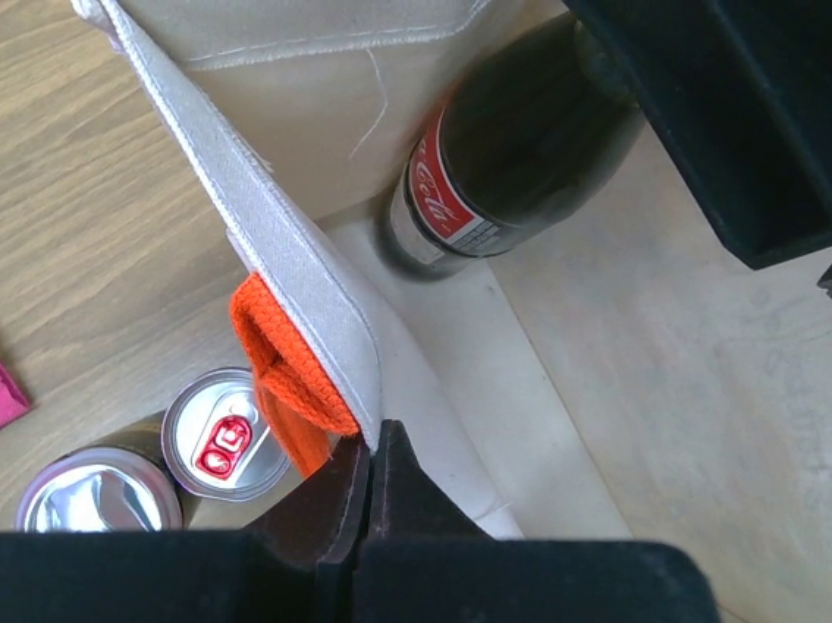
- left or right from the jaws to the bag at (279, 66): Left.
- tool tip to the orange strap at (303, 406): 3.1 cm.
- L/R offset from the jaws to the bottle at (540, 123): Right by 4.6 cm.
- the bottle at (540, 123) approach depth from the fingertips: 7.5 cm.
